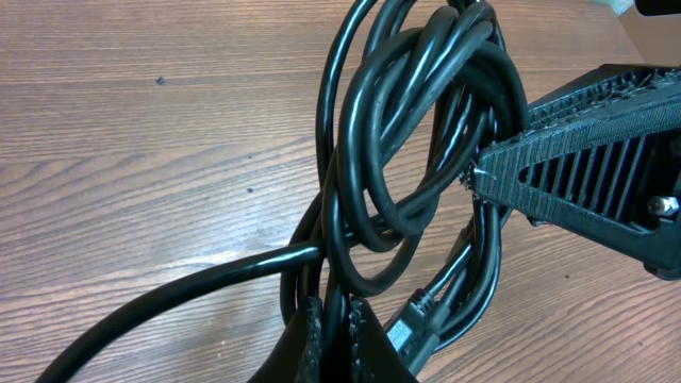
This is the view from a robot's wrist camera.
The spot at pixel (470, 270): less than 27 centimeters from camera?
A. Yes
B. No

A.

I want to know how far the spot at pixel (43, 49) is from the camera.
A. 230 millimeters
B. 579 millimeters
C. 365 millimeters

C.

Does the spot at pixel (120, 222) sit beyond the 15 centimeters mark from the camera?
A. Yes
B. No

A.

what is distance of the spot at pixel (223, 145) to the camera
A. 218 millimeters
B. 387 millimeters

B.

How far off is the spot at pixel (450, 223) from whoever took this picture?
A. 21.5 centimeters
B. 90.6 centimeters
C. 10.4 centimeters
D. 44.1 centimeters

D.

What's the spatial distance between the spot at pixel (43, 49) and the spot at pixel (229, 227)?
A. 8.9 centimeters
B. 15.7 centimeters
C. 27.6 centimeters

C.

